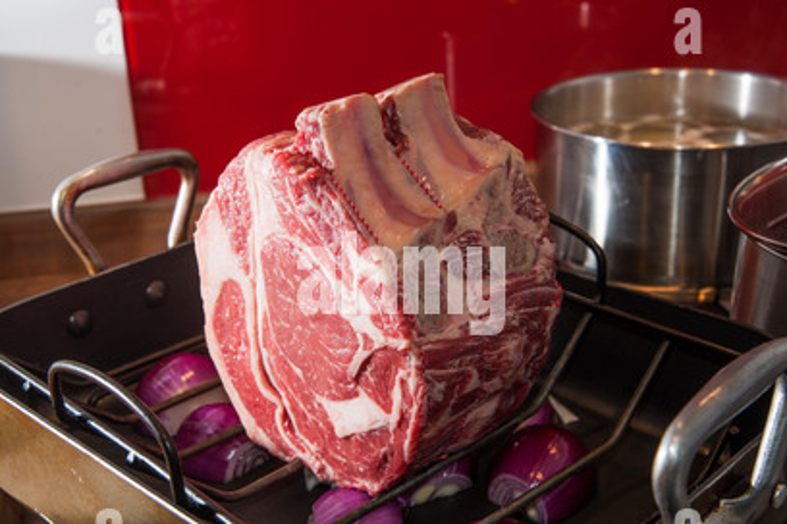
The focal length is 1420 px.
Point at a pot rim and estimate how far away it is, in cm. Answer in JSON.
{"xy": [674, 74], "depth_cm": 115.2}
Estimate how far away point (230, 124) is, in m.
1.150
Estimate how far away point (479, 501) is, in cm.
79.1
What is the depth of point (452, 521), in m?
0.777
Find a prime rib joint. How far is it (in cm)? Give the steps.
Position in the image: (357, 284)
Edge pixels: (342, 484), (411, 79)
Size in pixels = √((411 - 342)² + (484 - 79)²) = 411 px
Physical size ≈ 21.5 cm
Distance from the camera = focal length · physical size / size in pixels = 1420 · 21.5 / 411 = 74.3 cm
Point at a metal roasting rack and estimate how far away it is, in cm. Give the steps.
Position in the image: (203, 499)
Edge pixels: (58, 419), (735, 355)
Size in pixels = √((735 - 58)² + (419 - 355)²) = 680 px
Physical size ≈ 36.3 cm
Distance from the camera = focal length · physical size / size in pixels = 1420 · 36.3 / 680 = 75.8 cm
